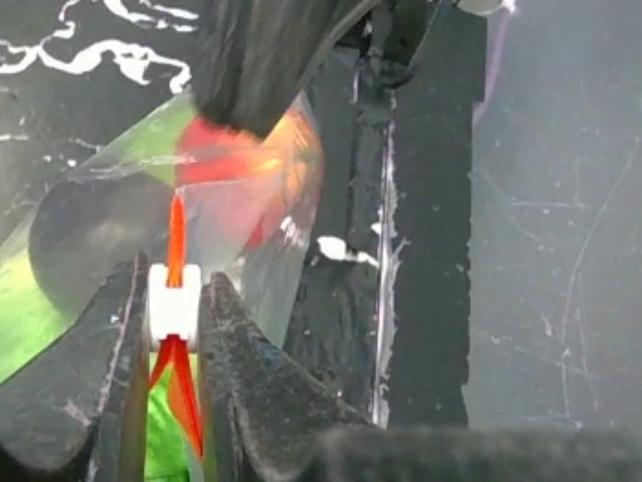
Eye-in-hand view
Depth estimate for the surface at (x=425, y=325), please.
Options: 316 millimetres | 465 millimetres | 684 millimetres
465 millimetres
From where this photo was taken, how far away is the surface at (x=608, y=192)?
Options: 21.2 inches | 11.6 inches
21.2 inches
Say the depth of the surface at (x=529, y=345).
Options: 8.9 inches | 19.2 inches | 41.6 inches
19.2 inches
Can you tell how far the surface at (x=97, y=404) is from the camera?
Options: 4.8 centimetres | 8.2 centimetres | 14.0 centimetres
8.2 centimetres
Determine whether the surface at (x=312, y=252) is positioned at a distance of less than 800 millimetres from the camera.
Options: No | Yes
Yes
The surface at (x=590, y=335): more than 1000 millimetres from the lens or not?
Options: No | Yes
No
